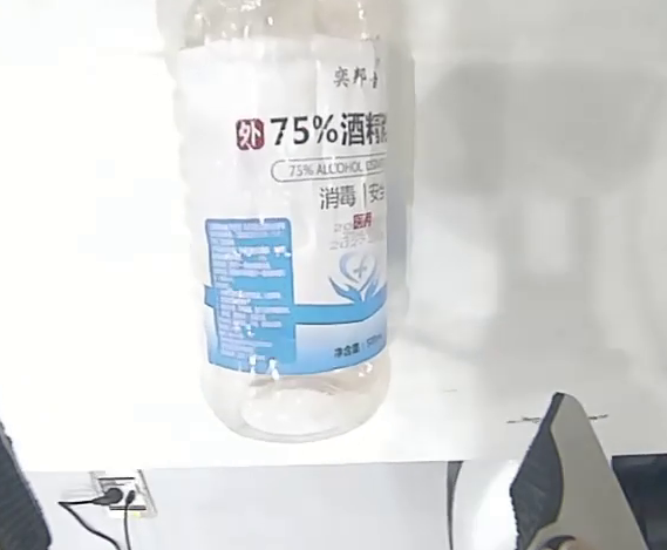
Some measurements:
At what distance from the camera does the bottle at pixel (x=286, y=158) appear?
roughly 15 centimeters
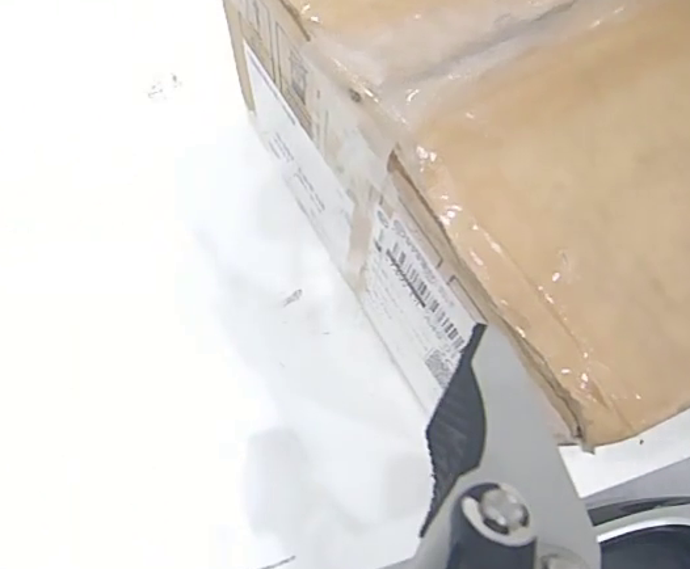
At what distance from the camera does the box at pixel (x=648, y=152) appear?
roughly 21 centimeters
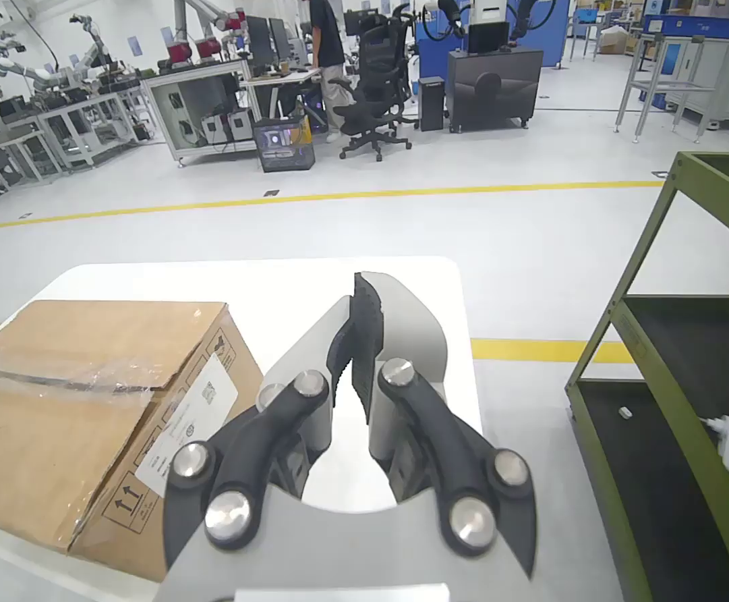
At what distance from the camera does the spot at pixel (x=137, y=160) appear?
roughly 375 centimeters
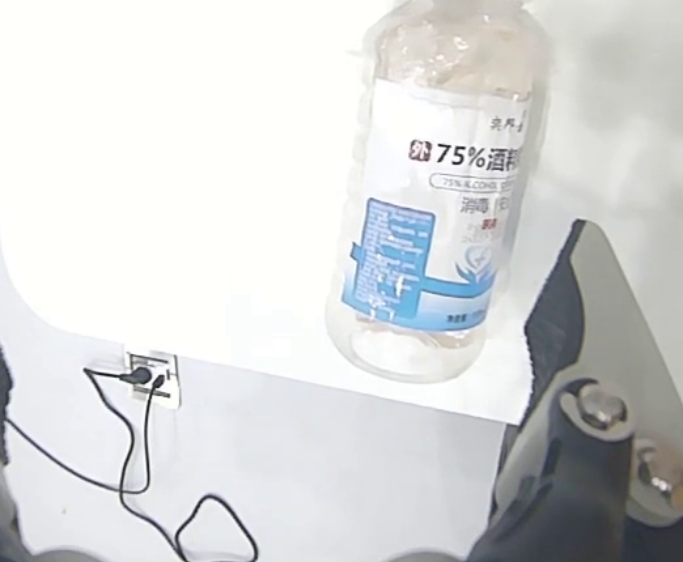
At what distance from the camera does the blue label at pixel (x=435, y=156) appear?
roughly 22 centimeters
